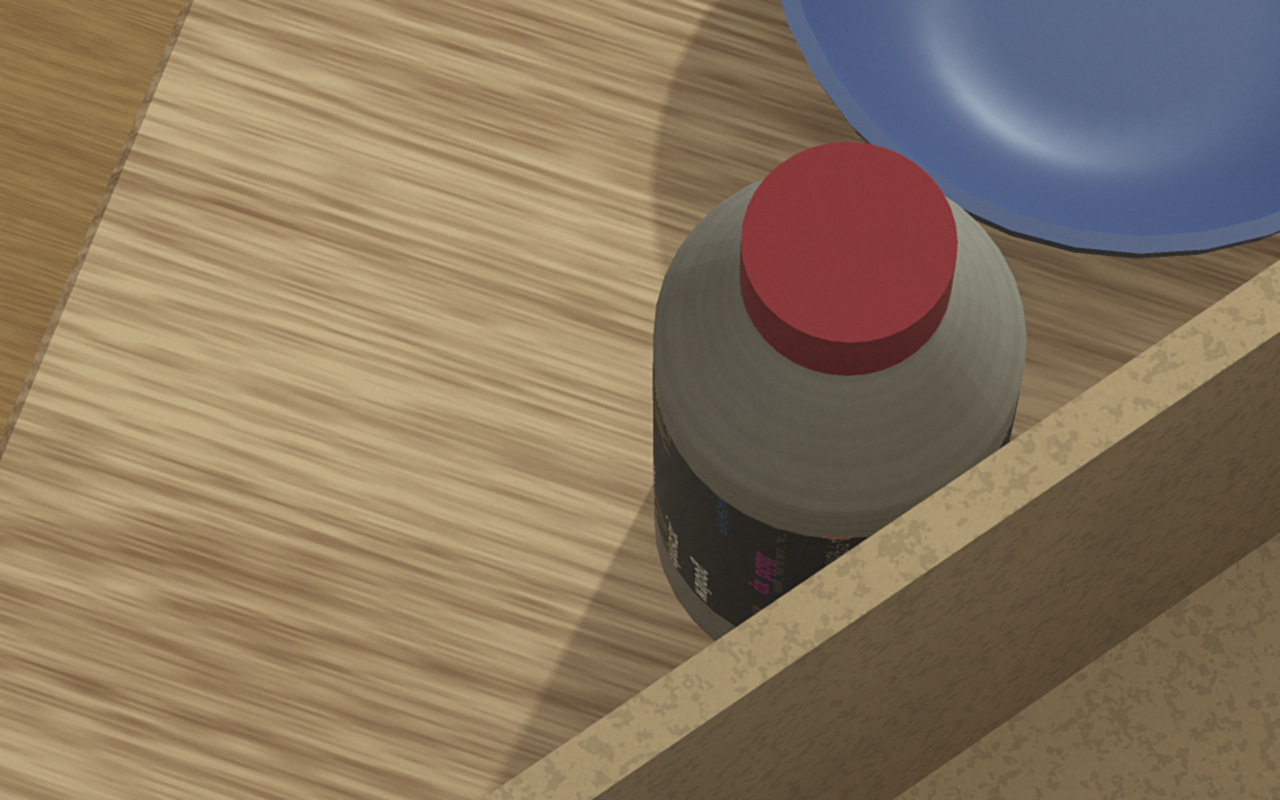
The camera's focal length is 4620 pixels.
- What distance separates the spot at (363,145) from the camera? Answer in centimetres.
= 77.2
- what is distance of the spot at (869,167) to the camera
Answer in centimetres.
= 64.2
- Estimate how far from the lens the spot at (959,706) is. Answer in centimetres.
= 70.3
